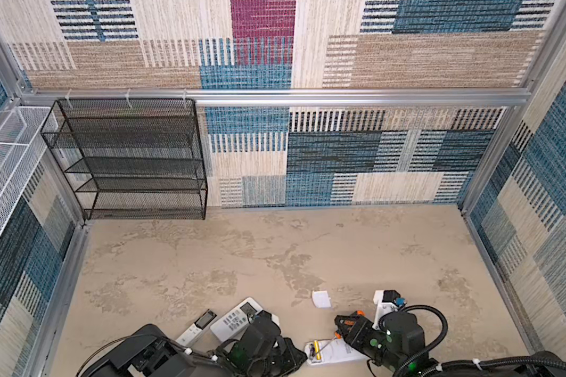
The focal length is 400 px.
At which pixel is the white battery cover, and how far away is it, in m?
(321, 298), 1.041 m
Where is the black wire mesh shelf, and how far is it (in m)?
(129, 158), 1.125 m
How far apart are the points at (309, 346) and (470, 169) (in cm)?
73.3
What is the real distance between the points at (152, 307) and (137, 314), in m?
0.041
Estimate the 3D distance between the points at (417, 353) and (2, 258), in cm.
88.2
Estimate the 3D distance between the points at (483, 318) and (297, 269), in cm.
47.6
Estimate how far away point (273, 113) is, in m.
1.040
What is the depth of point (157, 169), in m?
1.157
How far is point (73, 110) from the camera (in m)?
0.959
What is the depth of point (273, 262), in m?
1.119
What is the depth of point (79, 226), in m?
1.261
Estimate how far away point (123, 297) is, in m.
1.041
